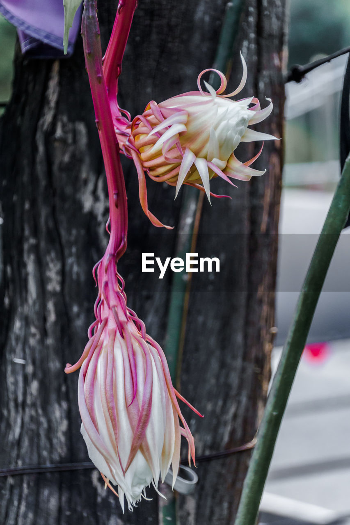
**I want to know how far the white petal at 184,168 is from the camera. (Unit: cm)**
41.0 centimetres

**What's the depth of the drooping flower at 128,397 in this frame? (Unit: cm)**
40.9 centimetres

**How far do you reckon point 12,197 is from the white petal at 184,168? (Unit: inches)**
7.0 inches

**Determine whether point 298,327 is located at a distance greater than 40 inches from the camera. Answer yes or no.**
no

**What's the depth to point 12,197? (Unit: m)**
0.538 metres

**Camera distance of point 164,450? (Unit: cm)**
42.0 centimetres

